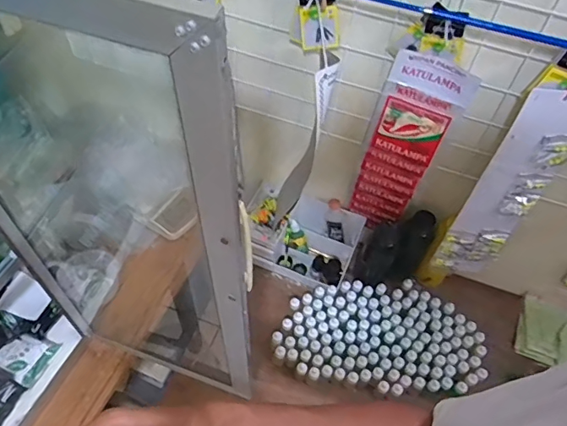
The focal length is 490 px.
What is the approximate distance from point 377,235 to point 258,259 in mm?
244

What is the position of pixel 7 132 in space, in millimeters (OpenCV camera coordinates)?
(-494, -144, 883)

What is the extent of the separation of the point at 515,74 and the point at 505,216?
22.9 centimetres

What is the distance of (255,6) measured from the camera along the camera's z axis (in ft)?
2.325

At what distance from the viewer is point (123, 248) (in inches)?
35.13

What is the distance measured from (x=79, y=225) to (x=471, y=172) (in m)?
0.652

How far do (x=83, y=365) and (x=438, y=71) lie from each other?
0.697 m

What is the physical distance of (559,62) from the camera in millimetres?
599

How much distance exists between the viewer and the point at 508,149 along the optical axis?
0.686 metres

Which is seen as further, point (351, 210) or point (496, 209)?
point (351, 210)

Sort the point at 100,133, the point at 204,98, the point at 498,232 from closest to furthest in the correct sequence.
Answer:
the point at 204,98 < the point at 498,232 < the point at 100,133

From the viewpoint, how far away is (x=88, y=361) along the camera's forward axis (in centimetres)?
79.3

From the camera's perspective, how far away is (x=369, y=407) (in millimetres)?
480

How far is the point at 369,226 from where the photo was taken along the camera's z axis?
0.993 meters

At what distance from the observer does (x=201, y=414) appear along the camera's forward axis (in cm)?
40.5

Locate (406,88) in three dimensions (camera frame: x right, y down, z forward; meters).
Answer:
(0.176, -0.177, 0.708)

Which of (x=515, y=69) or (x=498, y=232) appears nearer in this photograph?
(x=515, y=69)

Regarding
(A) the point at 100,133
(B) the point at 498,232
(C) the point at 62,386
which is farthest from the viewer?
(A) the point at 100,133

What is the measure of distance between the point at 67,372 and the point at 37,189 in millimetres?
325

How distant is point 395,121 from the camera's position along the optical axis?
750 mm

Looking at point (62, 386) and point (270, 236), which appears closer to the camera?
point (62, 386)

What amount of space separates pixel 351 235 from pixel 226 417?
61.0cm

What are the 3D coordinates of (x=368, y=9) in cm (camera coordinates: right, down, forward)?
(11.1, -26.4, 65.0)
